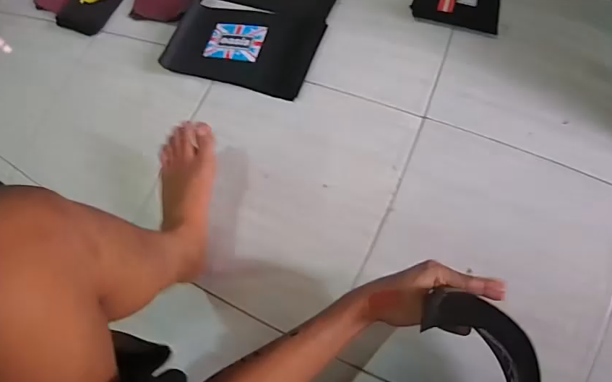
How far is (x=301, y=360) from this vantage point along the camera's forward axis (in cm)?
42.2

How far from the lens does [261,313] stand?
0.656 meters

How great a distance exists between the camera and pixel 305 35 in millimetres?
776

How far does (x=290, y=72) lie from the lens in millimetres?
772

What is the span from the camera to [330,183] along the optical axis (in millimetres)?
709

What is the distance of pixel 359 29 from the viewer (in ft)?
2.514

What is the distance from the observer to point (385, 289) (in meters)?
0.471

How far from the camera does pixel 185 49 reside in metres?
0.815

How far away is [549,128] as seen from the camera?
2.100 ft
